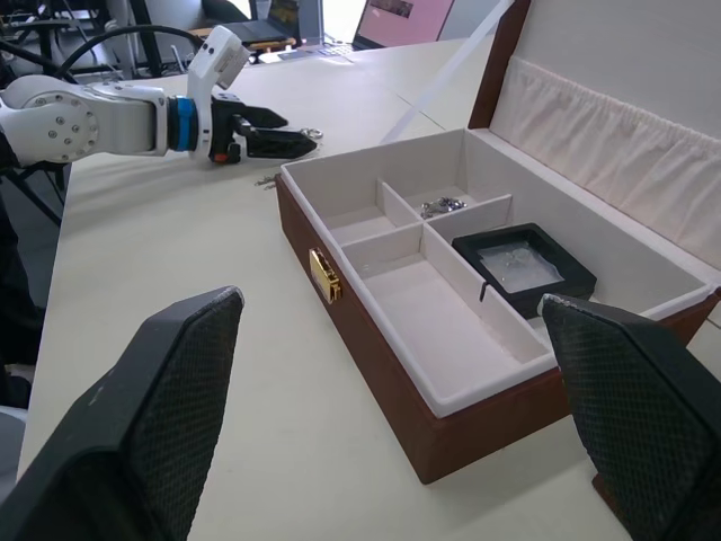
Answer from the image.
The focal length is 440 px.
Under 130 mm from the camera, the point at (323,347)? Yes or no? No
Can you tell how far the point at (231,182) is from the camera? About 421 mm
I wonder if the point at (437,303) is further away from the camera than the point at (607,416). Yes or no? Yes
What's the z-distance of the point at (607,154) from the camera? About 284 mm
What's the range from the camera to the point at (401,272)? About 309 mm
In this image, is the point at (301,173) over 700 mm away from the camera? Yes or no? No
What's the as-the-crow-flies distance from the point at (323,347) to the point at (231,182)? About 227 mm
